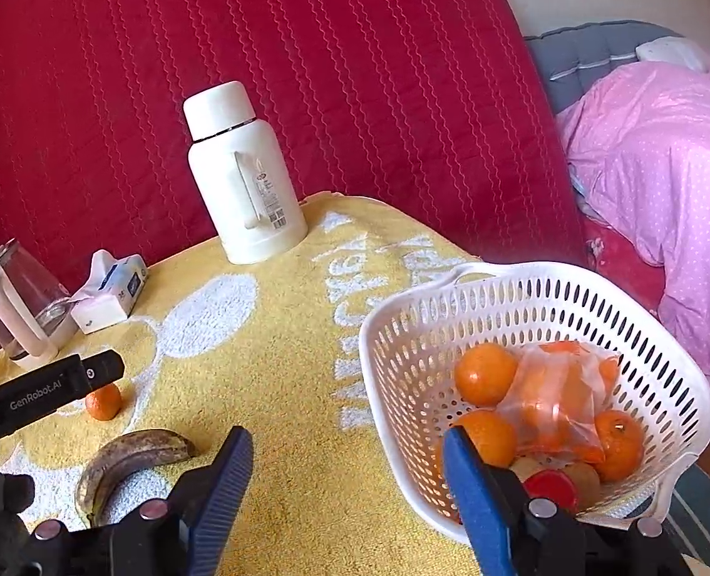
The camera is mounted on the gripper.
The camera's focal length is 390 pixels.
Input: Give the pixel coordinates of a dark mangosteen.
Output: I don't see the dark mangosteen anywhere in the frame.
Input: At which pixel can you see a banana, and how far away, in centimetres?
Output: [129, 459], 23.2 cm
